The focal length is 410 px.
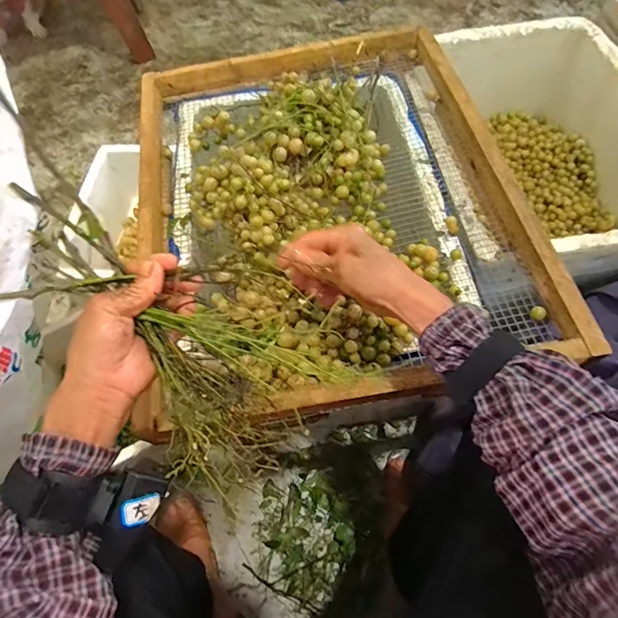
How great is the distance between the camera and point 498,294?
1.615ft

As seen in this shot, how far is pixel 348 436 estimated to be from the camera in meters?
0.77

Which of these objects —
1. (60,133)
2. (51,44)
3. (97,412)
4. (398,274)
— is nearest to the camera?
(97,412)

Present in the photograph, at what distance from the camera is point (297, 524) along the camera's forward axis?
716 mm

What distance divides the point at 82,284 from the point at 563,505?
0.34m

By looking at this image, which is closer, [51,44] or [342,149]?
[342,149]

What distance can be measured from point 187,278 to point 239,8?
5.797ft

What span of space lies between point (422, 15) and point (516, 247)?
4.682 ft

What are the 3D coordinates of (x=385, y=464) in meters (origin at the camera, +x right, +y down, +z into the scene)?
(0.139, 0.282, 0.753)

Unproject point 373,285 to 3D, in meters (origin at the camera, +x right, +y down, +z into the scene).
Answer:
(0.054, -0.020, 0.351)

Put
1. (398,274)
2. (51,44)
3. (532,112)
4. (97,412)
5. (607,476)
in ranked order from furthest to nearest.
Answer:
(51,44), (532,112), (398,274), (97,412), (607,476)

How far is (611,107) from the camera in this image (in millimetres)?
748

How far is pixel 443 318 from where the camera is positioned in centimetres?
32.2

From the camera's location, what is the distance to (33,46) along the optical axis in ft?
5.16

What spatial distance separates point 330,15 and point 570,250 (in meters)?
1.48

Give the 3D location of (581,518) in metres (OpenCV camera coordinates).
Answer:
(0.157, 0.121, 0.241)

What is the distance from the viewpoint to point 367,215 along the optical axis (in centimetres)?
54.8

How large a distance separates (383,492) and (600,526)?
53.7 centimetres

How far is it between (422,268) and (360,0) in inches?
63.54

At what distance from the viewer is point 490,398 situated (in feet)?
0.99

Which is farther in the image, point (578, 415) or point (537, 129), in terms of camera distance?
point (537, 129)

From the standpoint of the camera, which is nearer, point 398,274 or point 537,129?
point 398,274

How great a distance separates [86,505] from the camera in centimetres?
27.5
